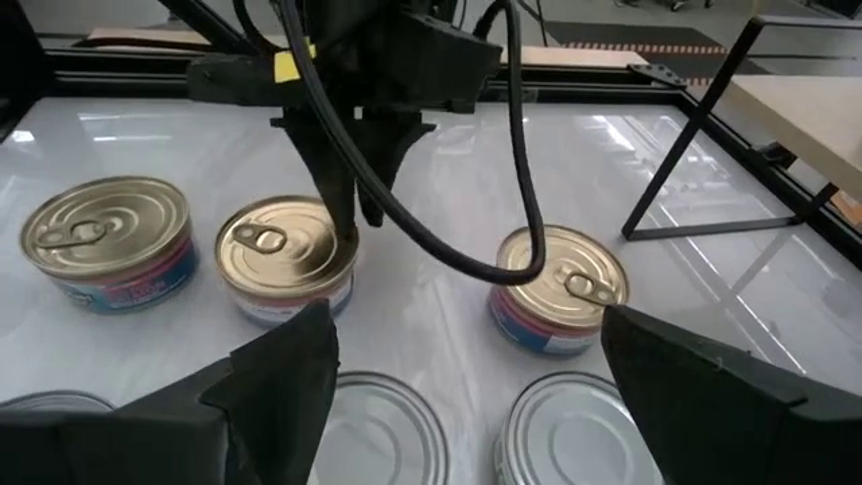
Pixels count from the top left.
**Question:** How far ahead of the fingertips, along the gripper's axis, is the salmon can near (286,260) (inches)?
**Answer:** 6.0 inches more.

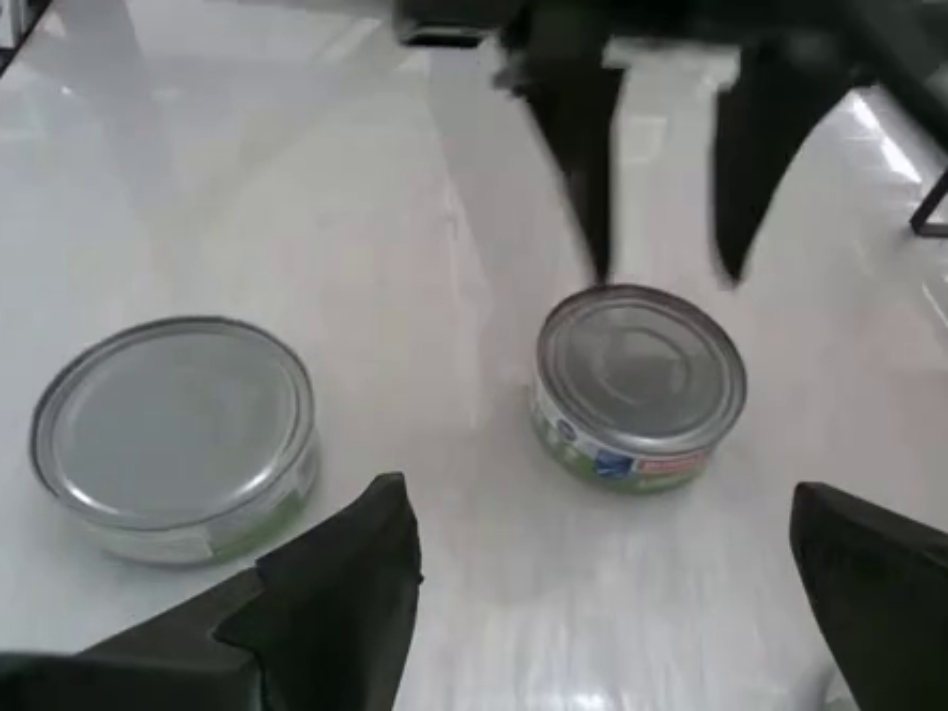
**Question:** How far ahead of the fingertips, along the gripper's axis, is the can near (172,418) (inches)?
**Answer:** 4.5 inches more.

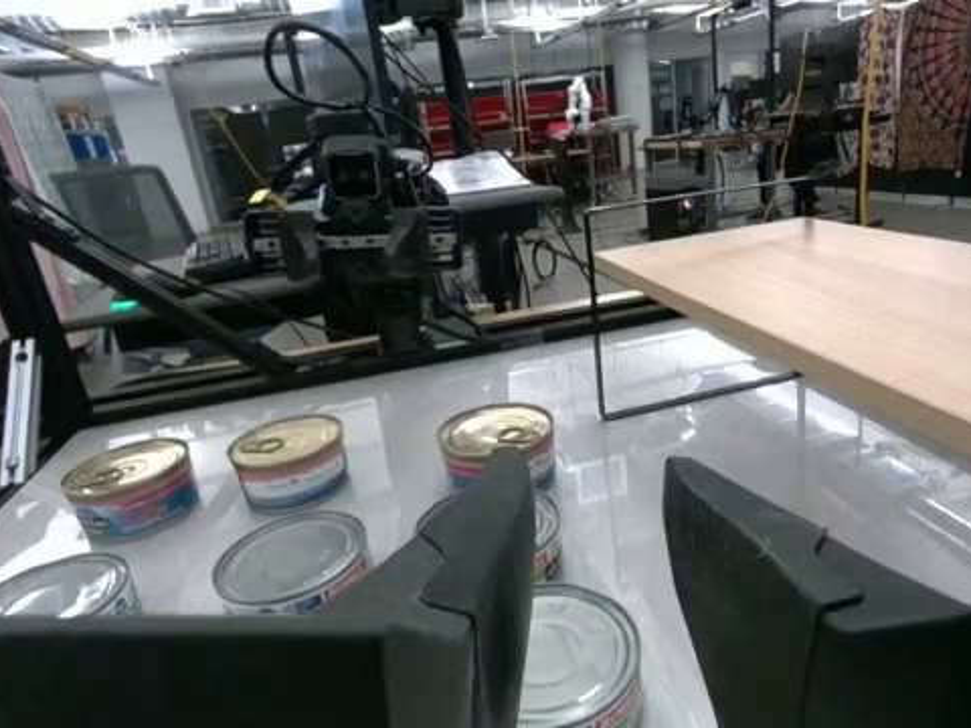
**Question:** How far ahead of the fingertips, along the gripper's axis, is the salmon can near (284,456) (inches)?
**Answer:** 13.3 inches more.

